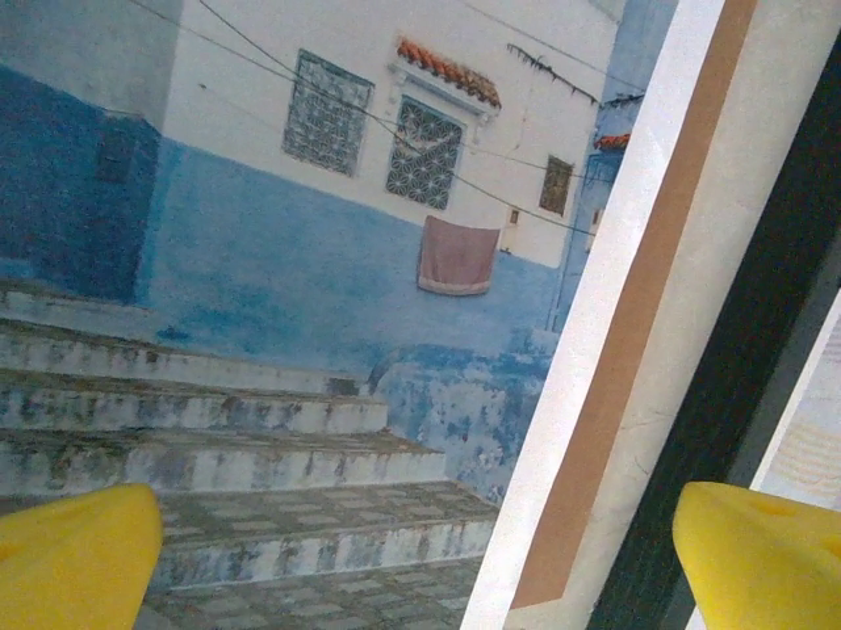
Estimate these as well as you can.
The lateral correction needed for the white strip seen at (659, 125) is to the right.
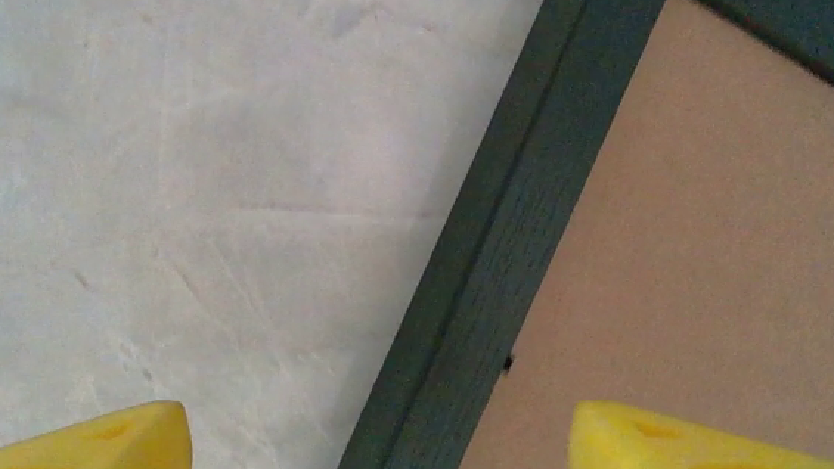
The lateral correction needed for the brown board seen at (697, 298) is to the right.
